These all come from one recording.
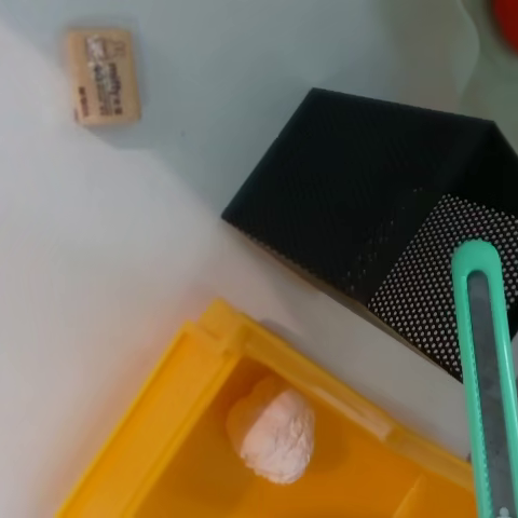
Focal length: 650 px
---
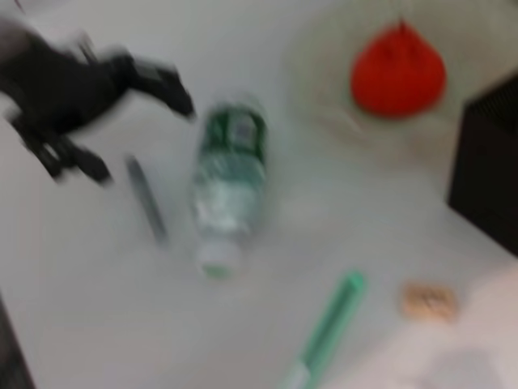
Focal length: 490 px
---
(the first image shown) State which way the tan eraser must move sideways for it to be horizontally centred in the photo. right
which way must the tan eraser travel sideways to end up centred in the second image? left
